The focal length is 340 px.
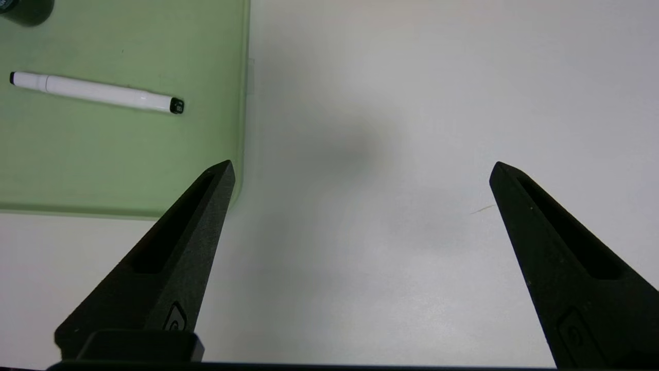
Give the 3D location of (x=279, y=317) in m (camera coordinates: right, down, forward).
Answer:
(-0.045, 0.110, 0.284)

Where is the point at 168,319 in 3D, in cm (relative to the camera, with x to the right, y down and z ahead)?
(-3.5, 2.8, 7.1)

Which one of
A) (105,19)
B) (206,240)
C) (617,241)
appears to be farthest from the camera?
(105,19)

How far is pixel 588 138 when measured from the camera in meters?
0.26

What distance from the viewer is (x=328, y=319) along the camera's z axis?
0.921 feet

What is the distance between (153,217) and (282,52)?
182mm

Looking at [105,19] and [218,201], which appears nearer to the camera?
[218,201]

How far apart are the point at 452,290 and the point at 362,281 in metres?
0.07

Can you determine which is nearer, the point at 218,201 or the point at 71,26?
the point at 218,201

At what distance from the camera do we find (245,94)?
0.28 metres

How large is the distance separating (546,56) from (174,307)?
314 mm

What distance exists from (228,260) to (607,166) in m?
0.32

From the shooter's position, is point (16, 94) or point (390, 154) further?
point (16, 94)

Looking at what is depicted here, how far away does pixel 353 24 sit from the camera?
279 millimetres

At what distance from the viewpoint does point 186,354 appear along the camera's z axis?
54 millimetres

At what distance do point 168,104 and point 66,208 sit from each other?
13.8 cm

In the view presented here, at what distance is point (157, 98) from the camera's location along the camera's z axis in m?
0.28

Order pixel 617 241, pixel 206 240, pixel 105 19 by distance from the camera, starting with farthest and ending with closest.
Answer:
pixel 105 19 > pixel 617 241 > pixel 206 240

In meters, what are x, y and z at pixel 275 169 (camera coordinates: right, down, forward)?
(-0.048, -0.016, 0.284)

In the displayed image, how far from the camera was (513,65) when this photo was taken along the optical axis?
0.883 ft

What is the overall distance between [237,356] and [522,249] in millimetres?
268

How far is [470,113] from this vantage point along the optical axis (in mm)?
272

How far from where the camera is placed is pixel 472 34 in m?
0.27
